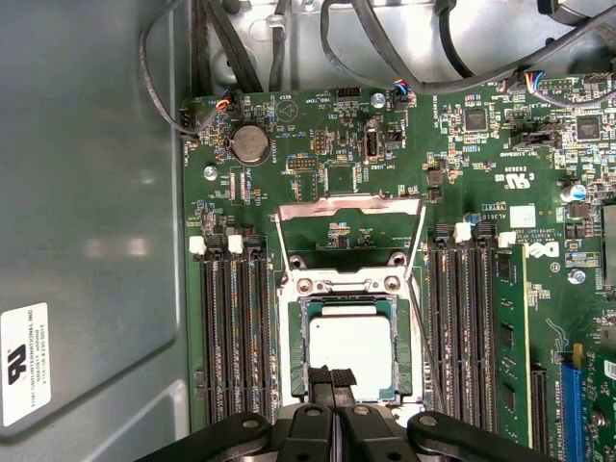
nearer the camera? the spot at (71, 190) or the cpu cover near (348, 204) The spot at (71, 190), by the look of it.
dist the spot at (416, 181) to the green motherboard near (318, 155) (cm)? I get 5.5 cm.
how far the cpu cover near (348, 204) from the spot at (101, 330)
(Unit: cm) About 12.7 cm, straight-line.
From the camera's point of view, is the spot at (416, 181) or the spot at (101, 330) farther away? The more distant is the spot at (416, 181).
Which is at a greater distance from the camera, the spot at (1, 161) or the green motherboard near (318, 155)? The green motherboard near (318, 155), I'd say.
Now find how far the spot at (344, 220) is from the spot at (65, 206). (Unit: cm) Roughly 13.0 cm in a straight line.
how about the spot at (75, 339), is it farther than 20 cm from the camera Nope
